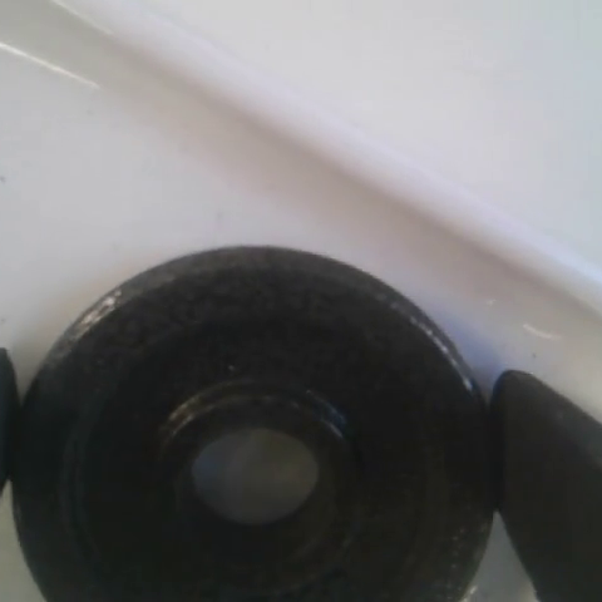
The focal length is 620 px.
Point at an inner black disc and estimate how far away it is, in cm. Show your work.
Location: (221, 345)
Opposite edges: (21, 425), (485, 425)
Size in pixels = 485 - 21 = 464 px
Real size ≈ 7.7 cm
Distance = focal length * real size / size in pixels = 620 * 7.7 / 464 = 10.3 cm
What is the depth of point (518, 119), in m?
0.110
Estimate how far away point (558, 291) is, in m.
0.112
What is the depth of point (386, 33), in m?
0.109
